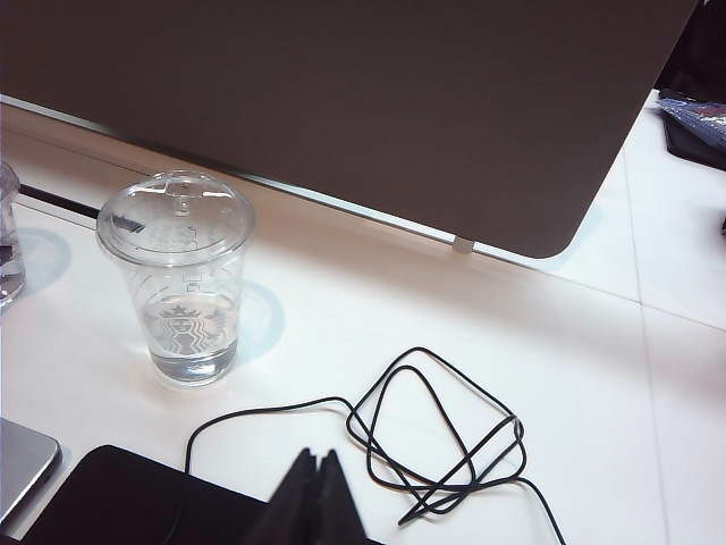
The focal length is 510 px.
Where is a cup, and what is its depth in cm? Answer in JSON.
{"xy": [177, 229], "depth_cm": 32.7}
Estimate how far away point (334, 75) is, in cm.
48.5
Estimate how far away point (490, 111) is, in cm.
46.1
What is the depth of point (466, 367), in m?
0.463
